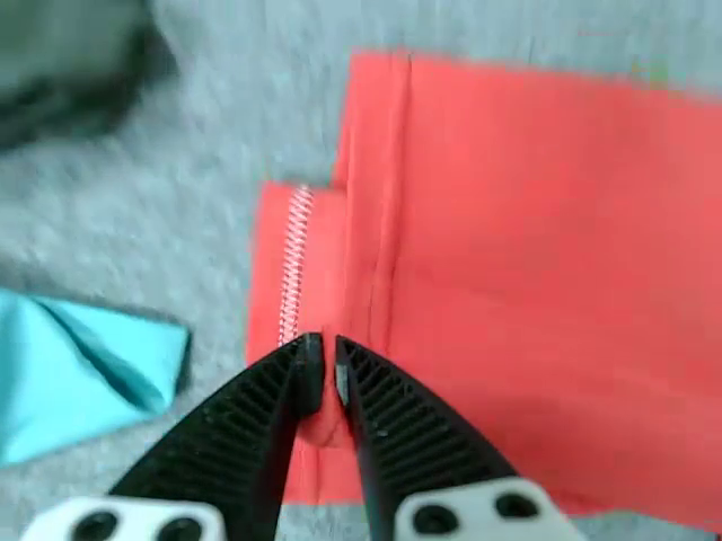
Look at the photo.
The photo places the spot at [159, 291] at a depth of 17.7 cm.
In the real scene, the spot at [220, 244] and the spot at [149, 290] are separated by 2.9 cm, point to point.
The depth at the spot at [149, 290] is 17.7 cm.
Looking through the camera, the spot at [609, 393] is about 17.0 cm away.
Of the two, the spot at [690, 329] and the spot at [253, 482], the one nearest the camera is the spot at [253, 482].
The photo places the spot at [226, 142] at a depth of 17.3 cm.
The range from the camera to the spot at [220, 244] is 17.6 cm.
